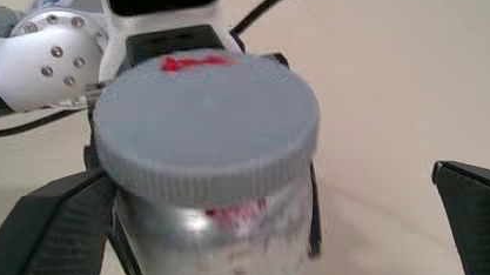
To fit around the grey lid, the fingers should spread 4 centimeters.
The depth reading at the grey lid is 9 centimeters.
